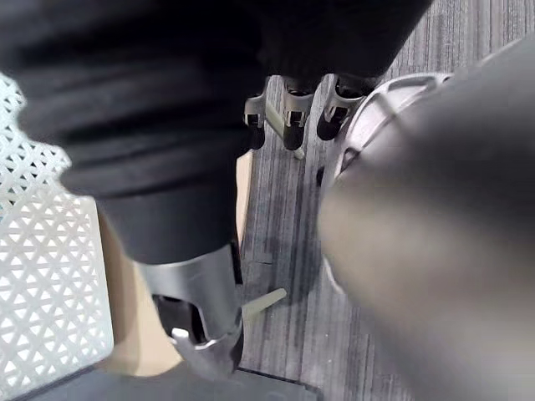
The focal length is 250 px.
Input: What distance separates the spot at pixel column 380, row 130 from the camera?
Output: 4.7 in
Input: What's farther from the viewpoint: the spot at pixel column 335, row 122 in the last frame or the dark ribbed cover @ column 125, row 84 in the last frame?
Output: the spot at pixel column 335, row 122 in the last frame
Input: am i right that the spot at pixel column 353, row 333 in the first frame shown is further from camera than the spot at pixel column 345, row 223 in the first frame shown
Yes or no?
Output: yes
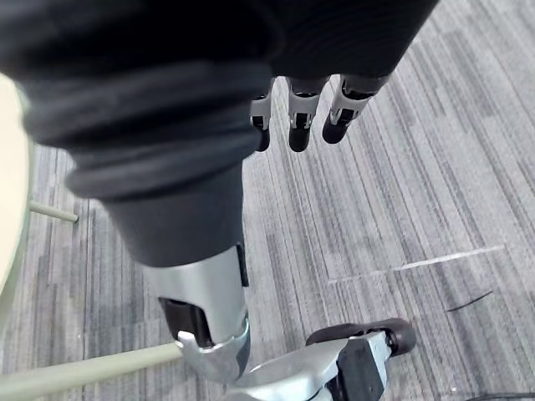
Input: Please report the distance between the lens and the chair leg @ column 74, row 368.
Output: 13.1 in
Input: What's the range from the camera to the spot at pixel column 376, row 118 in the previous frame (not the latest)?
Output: 5.0 in
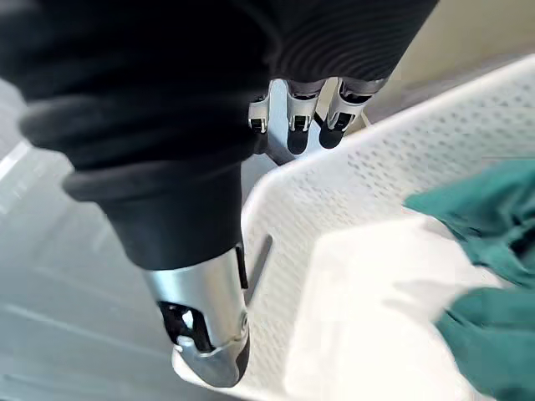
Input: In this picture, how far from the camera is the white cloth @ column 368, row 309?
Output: 10.7 in
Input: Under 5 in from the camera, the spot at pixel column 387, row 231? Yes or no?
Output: no
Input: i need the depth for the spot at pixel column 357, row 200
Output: 12.1 in
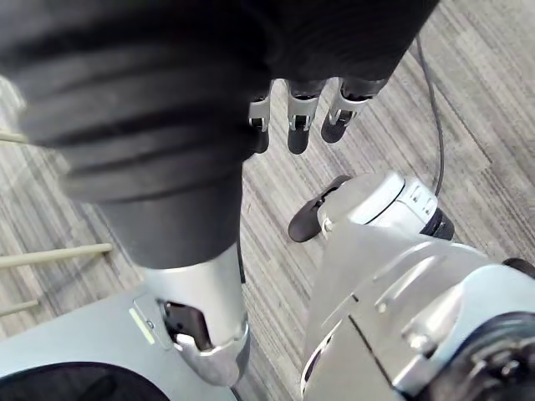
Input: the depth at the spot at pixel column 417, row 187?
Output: 10.2 in
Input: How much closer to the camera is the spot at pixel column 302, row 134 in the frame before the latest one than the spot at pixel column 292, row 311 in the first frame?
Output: 16.7 in
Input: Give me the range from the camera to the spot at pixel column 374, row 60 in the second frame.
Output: 3.1 in
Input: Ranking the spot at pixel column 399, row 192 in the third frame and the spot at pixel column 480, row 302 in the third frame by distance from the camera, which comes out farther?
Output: the spot at pixel column 399, row 192 in the third frame
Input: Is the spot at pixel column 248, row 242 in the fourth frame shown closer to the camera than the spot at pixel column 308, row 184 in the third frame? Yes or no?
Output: no
